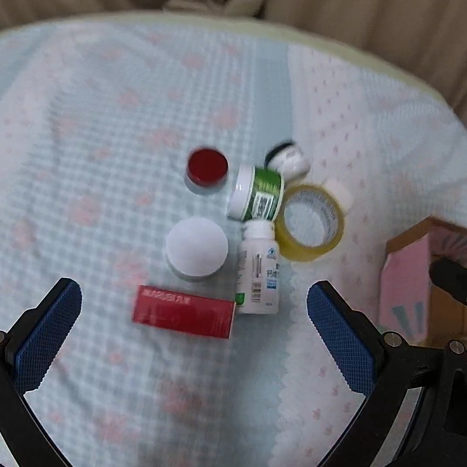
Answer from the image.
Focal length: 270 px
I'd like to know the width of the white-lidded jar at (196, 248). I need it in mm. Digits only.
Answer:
70
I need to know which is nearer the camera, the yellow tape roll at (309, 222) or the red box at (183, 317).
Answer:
red box
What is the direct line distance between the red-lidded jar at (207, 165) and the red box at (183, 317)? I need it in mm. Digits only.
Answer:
176
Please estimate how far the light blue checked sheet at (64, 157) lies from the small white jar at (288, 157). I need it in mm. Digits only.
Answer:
308
